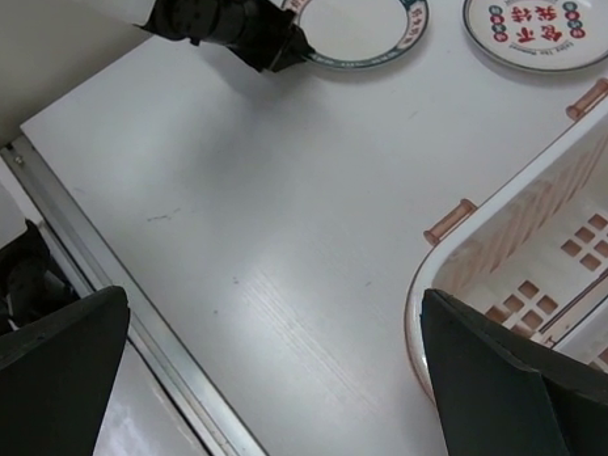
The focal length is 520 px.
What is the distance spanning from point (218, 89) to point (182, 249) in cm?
23.4

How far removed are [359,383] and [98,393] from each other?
395 mm

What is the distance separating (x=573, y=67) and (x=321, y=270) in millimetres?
392

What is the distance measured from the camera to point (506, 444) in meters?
0.09

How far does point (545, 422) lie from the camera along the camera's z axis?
0.250 ft

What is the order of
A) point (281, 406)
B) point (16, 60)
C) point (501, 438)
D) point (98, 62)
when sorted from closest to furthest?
point (501, 438) < point (281, 406) < point (16, 60) < point (98, 62)

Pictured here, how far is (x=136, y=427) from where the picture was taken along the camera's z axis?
0.48 meters

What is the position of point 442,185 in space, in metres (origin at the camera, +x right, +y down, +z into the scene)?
(0.155, -0.048, 0.582)

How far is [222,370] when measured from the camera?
511 mm

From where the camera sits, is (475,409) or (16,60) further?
(16,60)

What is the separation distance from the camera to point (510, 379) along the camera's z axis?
88mm

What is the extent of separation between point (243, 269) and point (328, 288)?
9.6 cm

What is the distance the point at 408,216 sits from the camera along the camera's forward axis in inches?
22.38

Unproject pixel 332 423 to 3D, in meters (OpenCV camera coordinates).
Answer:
(0.026, 0.183, 0.477)

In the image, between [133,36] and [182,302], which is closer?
[182,302]

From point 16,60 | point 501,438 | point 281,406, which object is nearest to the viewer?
point 501,438

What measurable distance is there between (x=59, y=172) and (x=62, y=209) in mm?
56

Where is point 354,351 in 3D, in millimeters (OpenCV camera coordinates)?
(49, 122, 507)

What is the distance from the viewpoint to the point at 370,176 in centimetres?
59.7

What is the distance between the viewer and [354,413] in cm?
48.0

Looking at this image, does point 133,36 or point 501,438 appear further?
point 133,36

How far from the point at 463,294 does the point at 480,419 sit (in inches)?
15.13

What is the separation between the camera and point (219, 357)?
517mm
